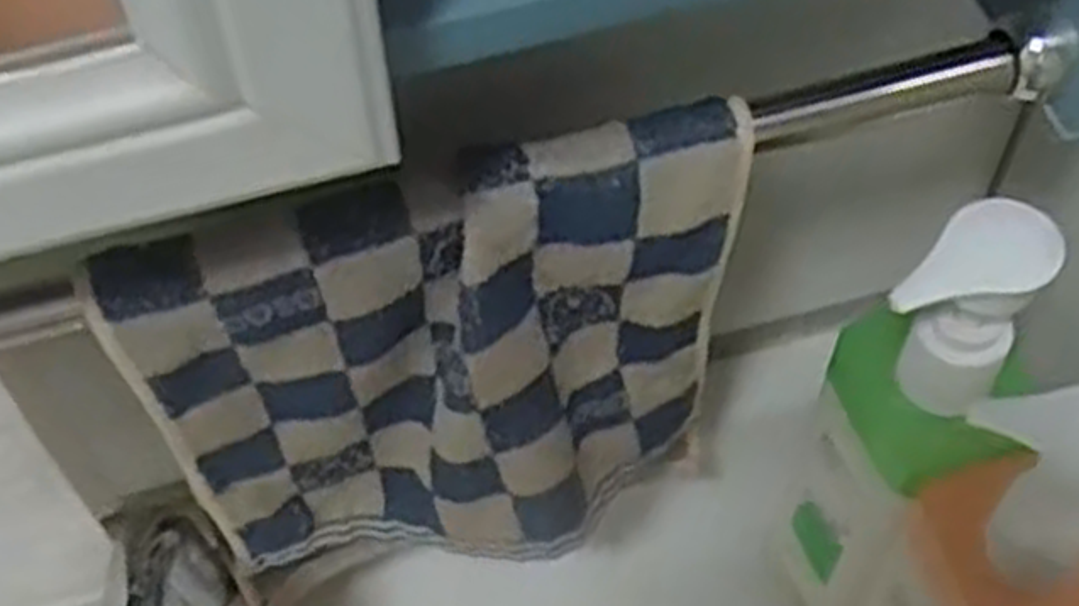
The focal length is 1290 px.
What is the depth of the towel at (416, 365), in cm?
45.7
